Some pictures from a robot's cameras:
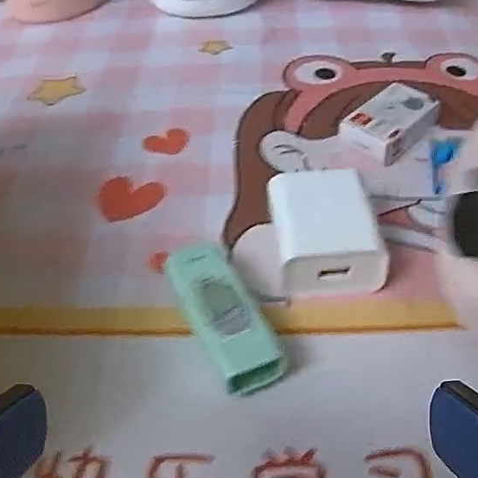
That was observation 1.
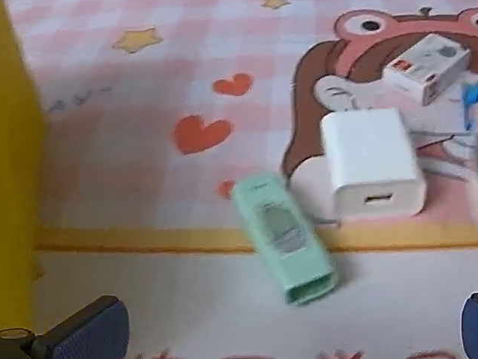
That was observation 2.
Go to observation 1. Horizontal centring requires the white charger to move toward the left.
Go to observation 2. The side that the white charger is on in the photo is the right.
